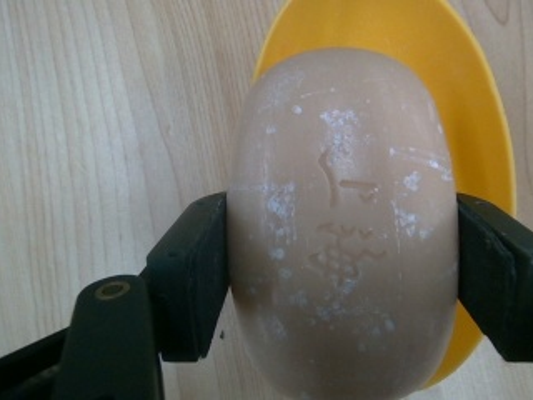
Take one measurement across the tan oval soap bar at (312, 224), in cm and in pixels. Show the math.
Actual span: about 5.2 cm
Endpoints: (229, 224), (455, 224)
Apparent span = 455 - 229 = 226 px
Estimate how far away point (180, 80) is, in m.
0.169
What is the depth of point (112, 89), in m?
0.173
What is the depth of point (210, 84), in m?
0.167
